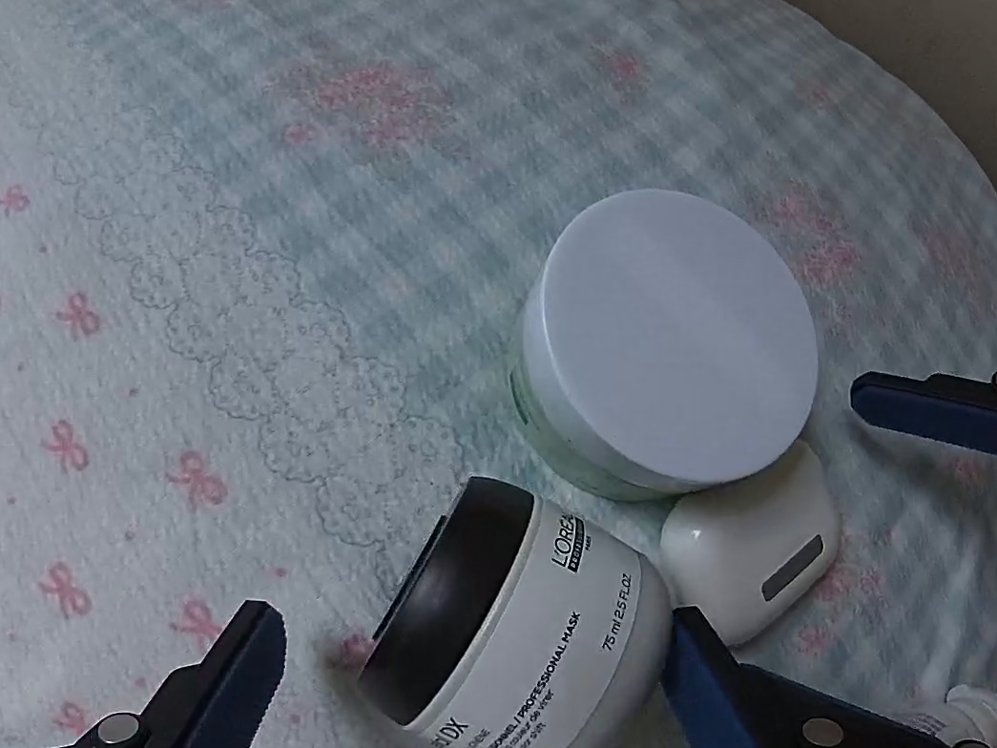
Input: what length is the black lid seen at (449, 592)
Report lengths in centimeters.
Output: 4.7 cm
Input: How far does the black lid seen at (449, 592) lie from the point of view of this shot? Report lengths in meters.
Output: 0.093 m
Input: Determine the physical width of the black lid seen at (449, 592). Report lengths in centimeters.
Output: 1.4 cm
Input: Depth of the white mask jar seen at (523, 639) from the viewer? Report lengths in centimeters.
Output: 9.0 cm
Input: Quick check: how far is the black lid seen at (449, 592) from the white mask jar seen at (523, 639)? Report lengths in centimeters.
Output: 1.4 cm
